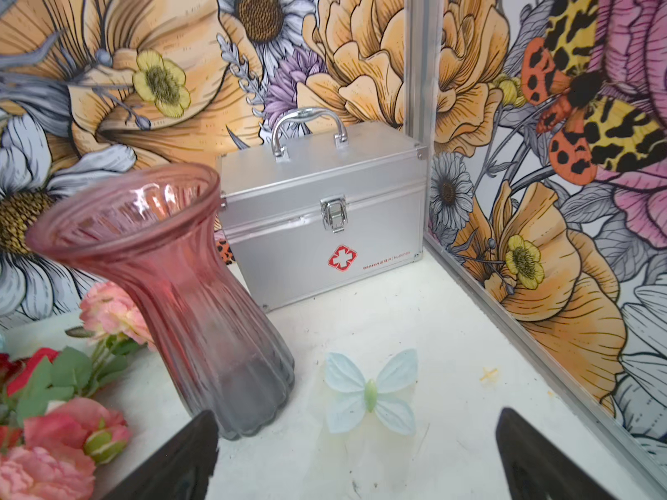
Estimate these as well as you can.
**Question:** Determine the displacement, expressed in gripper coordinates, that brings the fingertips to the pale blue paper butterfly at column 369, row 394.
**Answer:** 0.01 m right, 0.16 m down, 0.14 m forward

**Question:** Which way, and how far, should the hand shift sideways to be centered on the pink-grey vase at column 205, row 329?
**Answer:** 0.11 m left

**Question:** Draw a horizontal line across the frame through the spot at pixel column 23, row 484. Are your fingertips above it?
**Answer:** yes

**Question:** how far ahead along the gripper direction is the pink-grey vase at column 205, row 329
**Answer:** 0.09 m

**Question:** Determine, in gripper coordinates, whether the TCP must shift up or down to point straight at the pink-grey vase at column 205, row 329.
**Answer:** down

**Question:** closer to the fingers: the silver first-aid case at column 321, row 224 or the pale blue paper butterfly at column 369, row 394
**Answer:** the pale blue paper butterfly

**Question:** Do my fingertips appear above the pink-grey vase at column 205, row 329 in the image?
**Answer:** no

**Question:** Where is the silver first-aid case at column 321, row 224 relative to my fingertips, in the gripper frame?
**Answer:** 0.04 m left, 0.03 m down, 0.26 m forward

